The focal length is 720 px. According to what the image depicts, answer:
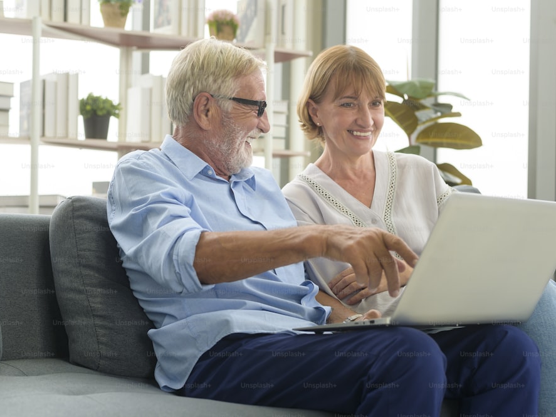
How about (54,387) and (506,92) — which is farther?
(506,92)

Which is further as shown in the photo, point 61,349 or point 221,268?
point 61,349

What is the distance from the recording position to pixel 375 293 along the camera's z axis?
1.76 m

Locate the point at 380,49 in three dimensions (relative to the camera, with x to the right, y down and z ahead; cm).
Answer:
(63, -98, 444)

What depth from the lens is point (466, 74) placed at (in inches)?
157

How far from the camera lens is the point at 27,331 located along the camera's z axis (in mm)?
1620

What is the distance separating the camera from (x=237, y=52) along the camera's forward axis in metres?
1.74

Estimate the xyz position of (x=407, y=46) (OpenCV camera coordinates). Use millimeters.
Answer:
(766, -960, 4278)

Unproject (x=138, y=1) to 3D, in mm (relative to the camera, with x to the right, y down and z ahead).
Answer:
(-698, -1034, 3622)

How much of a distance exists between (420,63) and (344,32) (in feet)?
2.20

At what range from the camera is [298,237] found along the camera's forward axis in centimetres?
128

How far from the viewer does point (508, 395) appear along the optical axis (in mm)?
1407

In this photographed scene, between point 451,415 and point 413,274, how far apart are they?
47 centimetres

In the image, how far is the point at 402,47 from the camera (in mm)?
4333

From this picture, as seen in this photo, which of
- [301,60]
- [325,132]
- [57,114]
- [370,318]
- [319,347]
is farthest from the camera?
[301,60]

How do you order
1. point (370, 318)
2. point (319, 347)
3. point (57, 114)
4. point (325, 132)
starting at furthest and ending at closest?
1. point (57, 114)
2. point (325, 132)
3. point (370, 318)
4. point (319, 347)

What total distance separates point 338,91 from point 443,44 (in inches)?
92.2

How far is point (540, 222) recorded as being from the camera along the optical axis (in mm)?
1304

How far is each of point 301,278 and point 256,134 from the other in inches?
14.6

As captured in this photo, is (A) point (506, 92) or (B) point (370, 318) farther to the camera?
(A) point (506, 92)

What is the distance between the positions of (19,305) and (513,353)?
1.06 m

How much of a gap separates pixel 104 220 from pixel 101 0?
2241 millimetres

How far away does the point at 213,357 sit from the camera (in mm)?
1403
